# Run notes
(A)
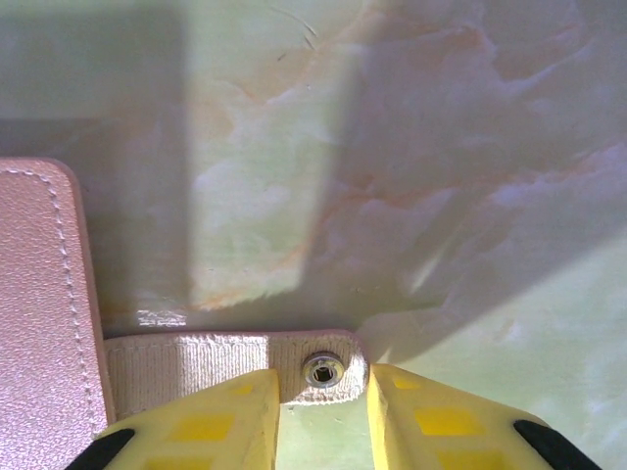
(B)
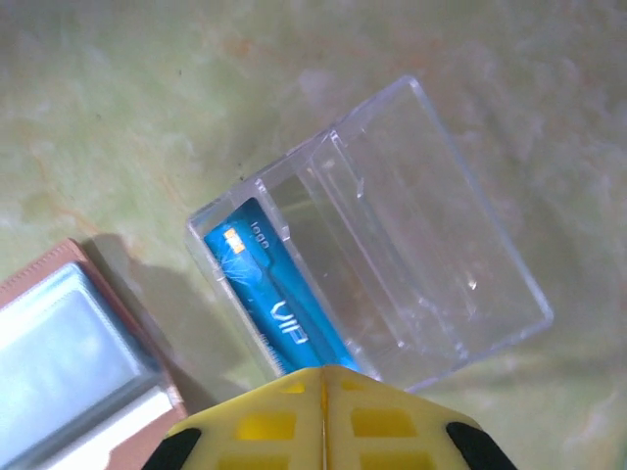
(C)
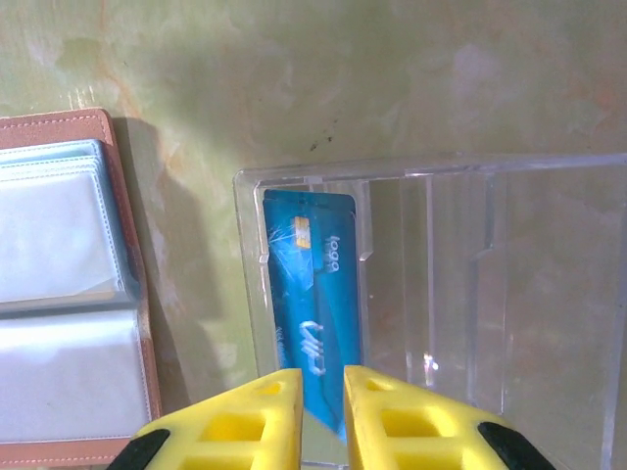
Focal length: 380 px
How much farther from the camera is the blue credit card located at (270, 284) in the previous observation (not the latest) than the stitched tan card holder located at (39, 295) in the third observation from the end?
0.083 metres.
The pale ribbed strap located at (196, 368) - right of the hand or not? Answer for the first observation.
No.
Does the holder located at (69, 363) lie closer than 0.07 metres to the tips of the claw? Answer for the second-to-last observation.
No.
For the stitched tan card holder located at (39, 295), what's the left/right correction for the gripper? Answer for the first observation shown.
Left: 0.059 metres.
